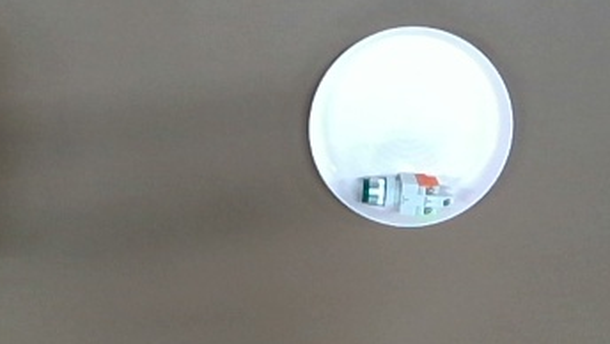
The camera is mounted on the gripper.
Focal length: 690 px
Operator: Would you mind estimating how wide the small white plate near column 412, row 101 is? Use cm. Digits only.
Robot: 18.5
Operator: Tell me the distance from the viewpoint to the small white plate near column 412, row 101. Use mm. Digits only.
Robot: 633
